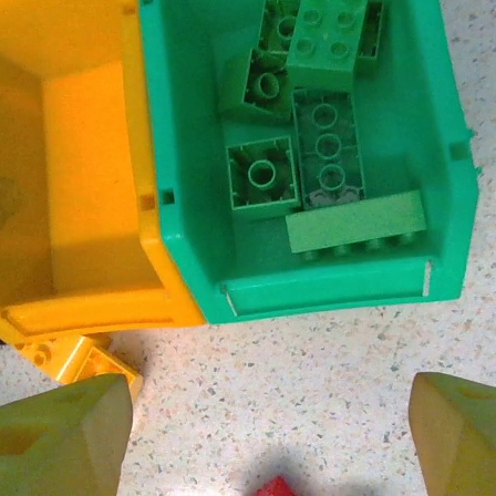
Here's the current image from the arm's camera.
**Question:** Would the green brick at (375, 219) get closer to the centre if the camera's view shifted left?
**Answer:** no

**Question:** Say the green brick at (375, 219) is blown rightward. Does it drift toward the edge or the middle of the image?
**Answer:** the edge

